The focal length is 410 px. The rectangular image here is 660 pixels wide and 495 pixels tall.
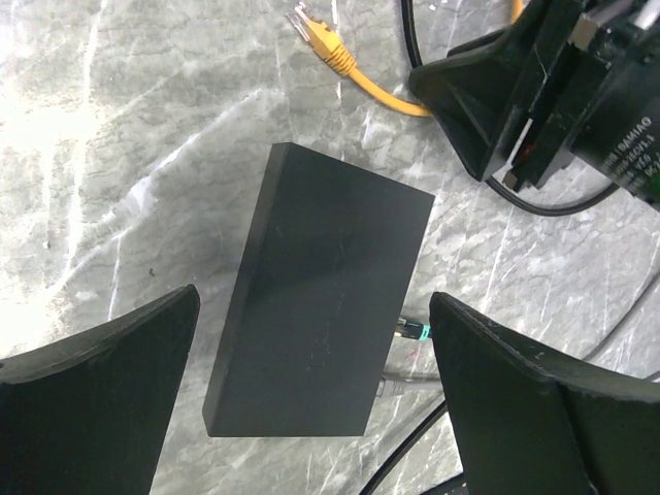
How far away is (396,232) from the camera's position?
0.781ft

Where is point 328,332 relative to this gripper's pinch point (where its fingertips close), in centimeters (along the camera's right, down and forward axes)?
(0.6, 2.9, 8.1)

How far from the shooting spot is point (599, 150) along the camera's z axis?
16.3 cm

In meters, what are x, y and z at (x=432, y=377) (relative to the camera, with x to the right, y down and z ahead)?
(0.080, 0.099, 0.311)

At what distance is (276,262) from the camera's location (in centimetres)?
20.8

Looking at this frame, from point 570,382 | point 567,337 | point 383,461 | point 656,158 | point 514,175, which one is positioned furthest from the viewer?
point 567,337

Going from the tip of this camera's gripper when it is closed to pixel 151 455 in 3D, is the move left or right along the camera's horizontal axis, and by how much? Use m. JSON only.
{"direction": "left", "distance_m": 0.044}

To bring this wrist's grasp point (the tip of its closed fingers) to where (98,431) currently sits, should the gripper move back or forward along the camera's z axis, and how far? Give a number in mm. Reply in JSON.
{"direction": "back", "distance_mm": 62}

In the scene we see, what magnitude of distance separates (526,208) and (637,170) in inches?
6.48

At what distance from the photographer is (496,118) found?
0.197 metres

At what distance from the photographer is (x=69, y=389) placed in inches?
3.04

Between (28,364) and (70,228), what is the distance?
130 millimetres

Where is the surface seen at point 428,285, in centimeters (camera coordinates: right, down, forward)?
(7.2, 2.5, 29.0)

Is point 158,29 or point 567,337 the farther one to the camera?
point 567,337

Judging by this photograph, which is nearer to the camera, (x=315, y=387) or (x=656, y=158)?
(x=656, y=158)

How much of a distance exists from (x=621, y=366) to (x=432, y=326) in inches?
16.39

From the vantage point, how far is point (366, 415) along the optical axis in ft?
0.837

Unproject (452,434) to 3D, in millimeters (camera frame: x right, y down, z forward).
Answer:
(103, 153, 333)

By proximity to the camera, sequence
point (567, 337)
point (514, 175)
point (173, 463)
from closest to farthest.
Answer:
point (514, 175), point (173, 463), point (567, 337)

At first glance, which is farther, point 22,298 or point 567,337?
point 567,337

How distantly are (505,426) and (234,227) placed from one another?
0.170 m

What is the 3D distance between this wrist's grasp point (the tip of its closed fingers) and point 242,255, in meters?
0.088

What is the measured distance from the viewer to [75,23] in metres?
0.173

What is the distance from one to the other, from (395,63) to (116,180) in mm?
172

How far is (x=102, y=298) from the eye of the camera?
19.9 centimetres

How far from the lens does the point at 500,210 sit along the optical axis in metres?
0.308

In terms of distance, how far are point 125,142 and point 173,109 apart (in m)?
0.028
